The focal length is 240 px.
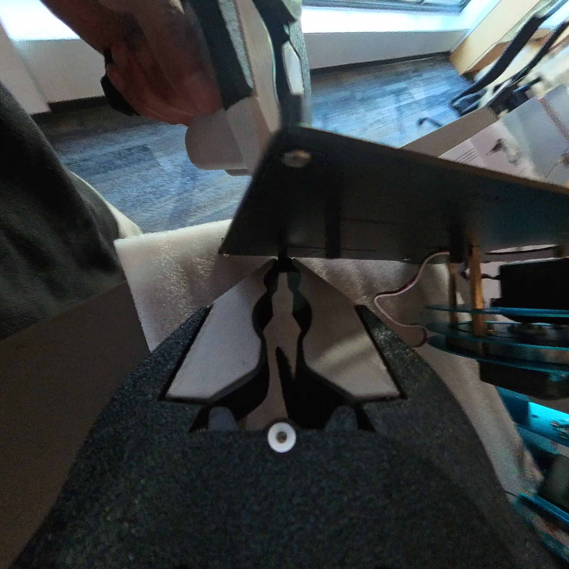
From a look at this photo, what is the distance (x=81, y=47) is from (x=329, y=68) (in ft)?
6.35

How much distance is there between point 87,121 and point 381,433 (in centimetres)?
170.7

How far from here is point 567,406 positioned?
0.732ft

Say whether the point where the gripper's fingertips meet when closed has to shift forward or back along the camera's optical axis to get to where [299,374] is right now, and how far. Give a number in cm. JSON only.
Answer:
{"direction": "back", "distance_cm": 7.7}

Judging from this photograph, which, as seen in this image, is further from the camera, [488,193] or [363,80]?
[363,80]

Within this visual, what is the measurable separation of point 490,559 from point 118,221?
1.345 feet

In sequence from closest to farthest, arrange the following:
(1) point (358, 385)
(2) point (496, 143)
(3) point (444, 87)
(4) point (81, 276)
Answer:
1. (1) point (358, 385)
2. (4) point (81, 276)
3. (2) point (496, 143)
4. (3) point (444, 87)

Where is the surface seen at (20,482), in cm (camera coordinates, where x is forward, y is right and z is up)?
(10.1, -11.2, -8.4)

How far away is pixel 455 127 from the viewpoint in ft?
1.17

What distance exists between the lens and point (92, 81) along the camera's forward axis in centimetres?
111.5

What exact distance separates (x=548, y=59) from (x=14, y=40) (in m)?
5.77

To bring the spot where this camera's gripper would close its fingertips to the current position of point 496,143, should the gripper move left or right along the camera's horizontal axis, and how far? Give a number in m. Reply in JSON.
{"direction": "right", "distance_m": 0.338}

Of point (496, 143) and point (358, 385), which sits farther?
point (496, 143)

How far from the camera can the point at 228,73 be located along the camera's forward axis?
93mm

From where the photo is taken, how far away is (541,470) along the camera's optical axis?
0.660 ft

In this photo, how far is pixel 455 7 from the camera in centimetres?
289.5

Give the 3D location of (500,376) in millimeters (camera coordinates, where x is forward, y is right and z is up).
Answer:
(159, 144, -61)

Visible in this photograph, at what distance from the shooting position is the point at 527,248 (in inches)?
7.14

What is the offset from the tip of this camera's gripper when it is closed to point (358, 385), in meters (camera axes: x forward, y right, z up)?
(-0.086, 0.021, -0.043)

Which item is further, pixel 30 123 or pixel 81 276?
pixel 81 276

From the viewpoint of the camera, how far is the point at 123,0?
0.11 meters

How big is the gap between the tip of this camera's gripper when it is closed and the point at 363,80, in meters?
3.02

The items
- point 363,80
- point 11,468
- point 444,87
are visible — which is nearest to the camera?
point 11,468

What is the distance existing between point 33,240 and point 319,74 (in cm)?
265.2

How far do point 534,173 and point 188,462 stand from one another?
60.9 cm

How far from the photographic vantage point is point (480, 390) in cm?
21.9

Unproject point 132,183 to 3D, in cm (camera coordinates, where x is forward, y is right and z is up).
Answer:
(118.0, -75.2, 49.9)
